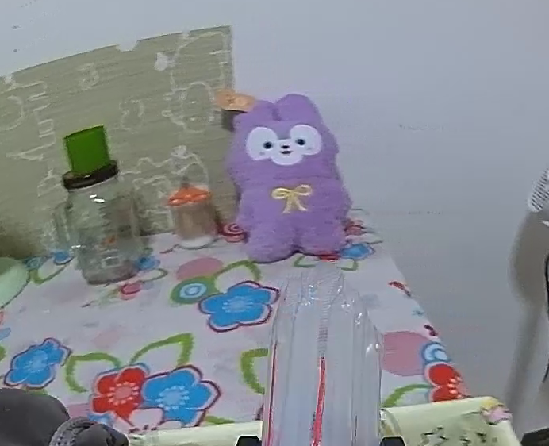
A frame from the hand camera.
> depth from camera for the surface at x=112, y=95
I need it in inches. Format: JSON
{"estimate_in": 25.3}
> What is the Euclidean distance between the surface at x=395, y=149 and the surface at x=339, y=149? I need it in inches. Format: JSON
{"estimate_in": 3.2}
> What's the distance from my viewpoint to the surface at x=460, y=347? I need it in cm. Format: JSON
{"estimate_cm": 84.2}
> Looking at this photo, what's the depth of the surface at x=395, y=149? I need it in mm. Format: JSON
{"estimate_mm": 700}
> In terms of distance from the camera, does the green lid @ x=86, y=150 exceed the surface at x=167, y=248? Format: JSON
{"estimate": false}
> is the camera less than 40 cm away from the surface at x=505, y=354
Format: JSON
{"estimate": false}
